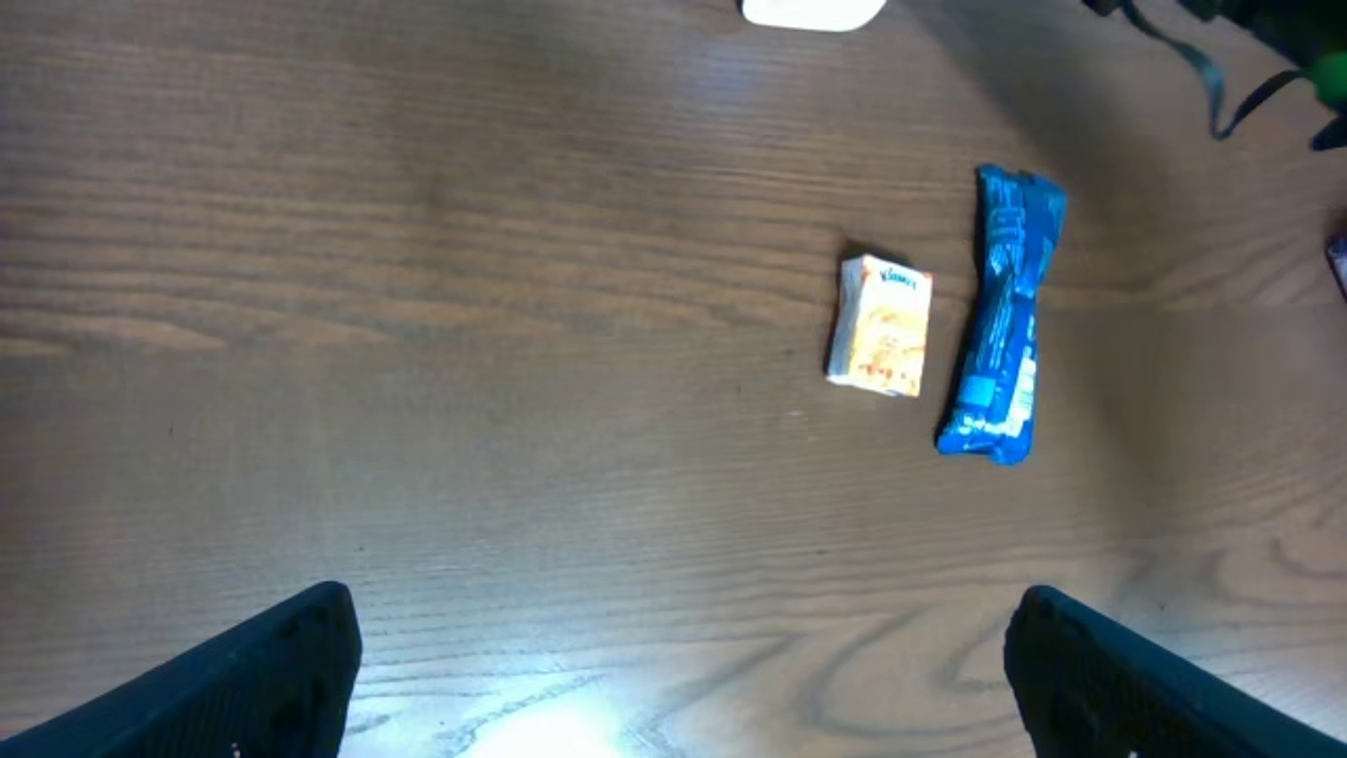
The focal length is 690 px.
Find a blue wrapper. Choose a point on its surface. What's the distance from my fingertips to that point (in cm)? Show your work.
Where the fingertips would meet: at (672, 622), depth ~ 9.5 cm
Blue wrapper: at (990, 428), depth ~ 42.7 cm
Ahead = object depth - fingertip depth = 42.7 - 9.5 = 33.2 cm
Right of the fingertips ~ 19.6 cm
Down from the fingertips ~ -0.4 cm
Straight-line distance = sqrt(ahead**2 + right**2 + down**2) = sqrt(33.2**2 + 19.6**2 + (-0.4)**2) = 38.6 cm
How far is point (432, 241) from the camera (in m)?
0.35
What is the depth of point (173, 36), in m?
0.32
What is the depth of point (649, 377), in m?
0.38
